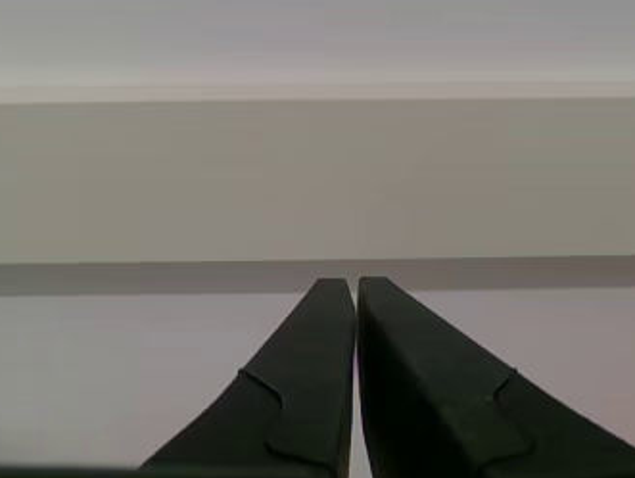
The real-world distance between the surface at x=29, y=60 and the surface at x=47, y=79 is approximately 15 millimetres.
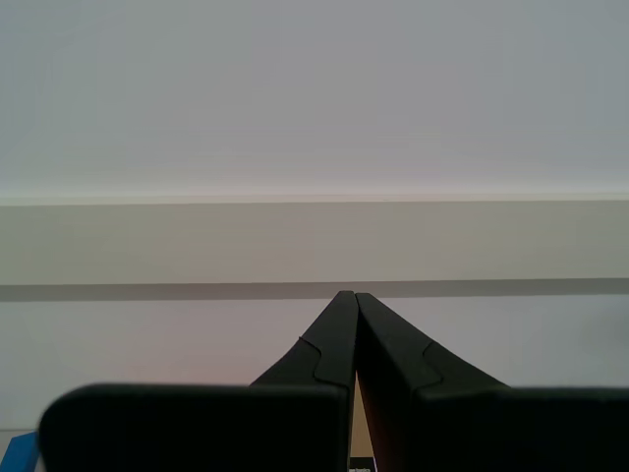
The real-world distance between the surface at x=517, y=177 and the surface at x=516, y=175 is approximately 2 millimetres.
